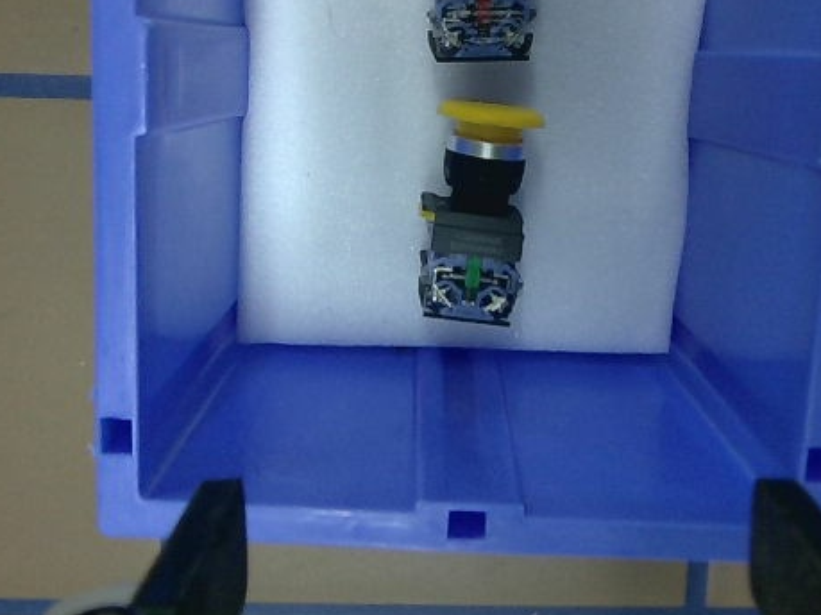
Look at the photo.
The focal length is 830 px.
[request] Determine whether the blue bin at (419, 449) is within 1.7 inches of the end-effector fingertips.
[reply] No
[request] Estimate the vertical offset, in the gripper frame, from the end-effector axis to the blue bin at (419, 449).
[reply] Down by 1.3 inches
